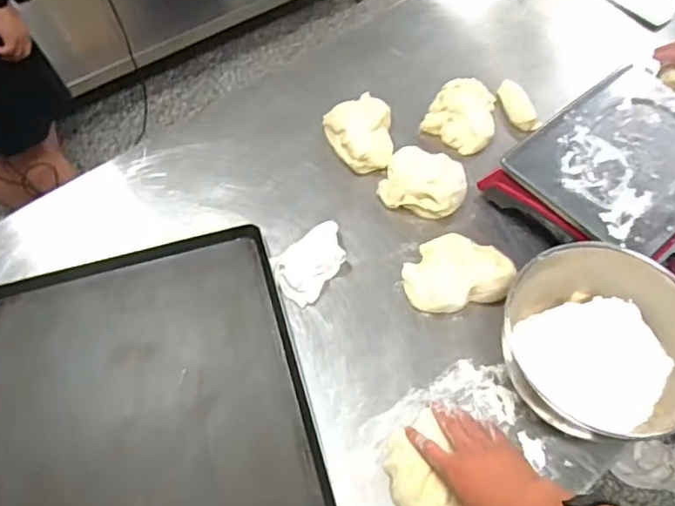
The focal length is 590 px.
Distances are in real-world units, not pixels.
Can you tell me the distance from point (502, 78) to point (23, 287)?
2.664 ft

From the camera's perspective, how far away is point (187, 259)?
839 mm

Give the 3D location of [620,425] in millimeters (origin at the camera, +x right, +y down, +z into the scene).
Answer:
(333, 203, 685)

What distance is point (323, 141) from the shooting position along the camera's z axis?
3.025 feet

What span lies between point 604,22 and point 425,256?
602 mm

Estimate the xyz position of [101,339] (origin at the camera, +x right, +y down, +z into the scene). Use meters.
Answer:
(-0.304, 0.111, 0.765)

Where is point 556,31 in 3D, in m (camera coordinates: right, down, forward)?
(0.395, -0.398, 1.053)

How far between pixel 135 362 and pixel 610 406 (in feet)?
1.93

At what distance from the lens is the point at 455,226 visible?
861mm

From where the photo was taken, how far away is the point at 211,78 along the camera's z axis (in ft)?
6.54

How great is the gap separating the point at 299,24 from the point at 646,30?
51.57 inches

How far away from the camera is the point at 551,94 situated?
3.223 ft

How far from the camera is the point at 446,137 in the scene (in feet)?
3.00

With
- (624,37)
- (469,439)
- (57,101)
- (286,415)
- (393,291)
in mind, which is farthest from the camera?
(57,101)

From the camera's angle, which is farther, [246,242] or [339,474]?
[246,242]

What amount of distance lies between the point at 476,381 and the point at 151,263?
473mm

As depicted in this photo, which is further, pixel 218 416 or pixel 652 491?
pixel 652 491

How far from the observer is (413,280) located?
0.80 meters

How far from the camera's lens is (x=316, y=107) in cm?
95.9

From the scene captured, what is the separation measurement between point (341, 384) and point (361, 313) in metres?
0.10

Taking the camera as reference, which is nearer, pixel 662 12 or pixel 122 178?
pixel 122 178

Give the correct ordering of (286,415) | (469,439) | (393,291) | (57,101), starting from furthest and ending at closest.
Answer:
(57,101) → (393,291) → (286,415) → (469,439)

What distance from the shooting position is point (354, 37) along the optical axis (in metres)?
0.98
